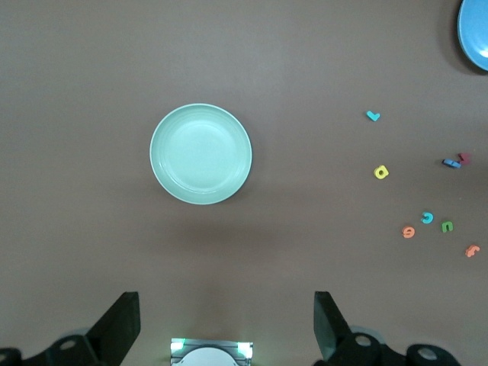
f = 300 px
Operator: What depth does the camera see the green plate at? Answer in m.
Robot: 0.60 m.
Operator: What would you say the width of the green plate is? Answer in m.
Robot: 0.20 m.
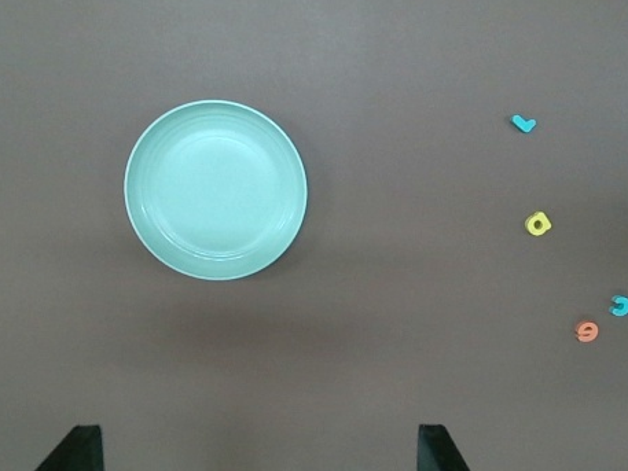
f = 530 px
Operator: What depth does the camera see the green plate at? Answer in m.
Robot: 0.60 m.
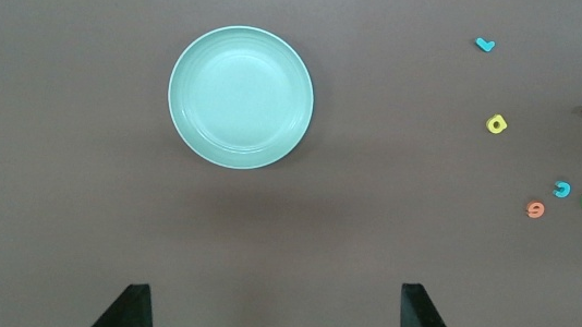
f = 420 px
Operator: What depth does the camera see the green plate at? Answer in m.
Robot: 0.60 m.
